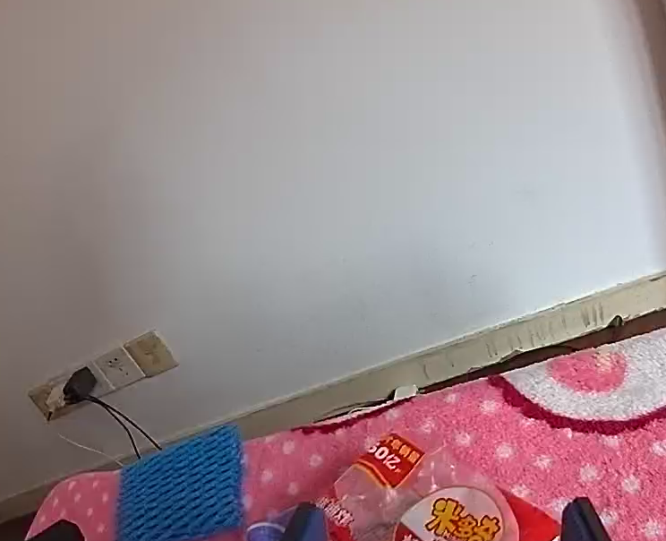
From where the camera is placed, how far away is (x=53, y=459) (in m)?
1.236

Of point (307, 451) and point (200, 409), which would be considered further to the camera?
point (200, 409)

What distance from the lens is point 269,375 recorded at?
40.75 inches

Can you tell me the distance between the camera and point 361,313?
951mm

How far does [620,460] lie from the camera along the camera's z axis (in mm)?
173

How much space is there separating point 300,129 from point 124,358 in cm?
57.1

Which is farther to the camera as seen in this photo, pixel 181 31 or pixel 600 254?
pixel 600 254

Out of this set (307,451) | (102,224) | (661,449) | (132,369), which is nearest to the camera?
(661,449)

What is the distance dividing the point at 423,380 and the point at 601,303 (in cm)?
35.5

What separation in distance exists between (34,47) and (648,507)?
982 millimetres

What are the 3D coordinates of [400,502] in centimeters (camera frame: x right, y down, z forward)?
(2.2, 8.0, 17.9)

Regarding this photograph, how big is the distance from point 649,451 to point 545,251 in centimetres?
73.5

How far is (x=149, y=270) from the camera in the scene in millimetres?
949

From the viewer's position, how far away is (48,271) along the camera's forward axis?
967 millimetres

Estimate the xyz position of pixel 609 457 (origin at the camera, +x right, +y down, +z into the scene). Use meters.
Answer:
(0.101, 0.068, 0.177)

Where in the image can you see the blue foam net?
(182, 503)

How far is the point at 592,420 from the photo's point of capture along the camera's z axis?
0.624ft

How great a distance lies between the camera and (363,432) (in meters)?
0.243
